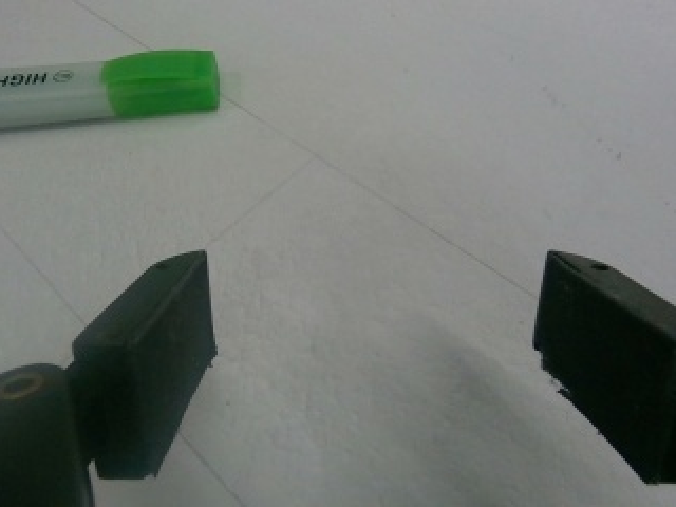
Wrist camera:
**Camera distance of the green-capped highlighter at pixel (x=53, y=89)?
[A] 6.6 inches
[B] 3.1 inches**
A

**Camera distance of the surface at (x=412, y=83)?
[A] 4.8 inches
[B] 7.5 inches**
B

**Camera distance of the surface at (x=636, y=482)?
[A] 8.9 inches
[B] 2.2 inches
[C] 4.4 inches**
C

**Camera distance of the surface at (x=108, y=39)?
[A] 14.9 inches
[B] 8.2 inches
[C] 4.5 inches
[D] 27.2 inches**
B

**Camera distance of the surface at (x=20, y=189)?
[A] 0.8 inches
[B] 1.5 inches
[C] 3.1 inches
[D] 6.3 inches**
D

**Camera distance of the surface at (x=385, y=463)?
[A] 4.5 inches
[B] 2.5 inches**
A

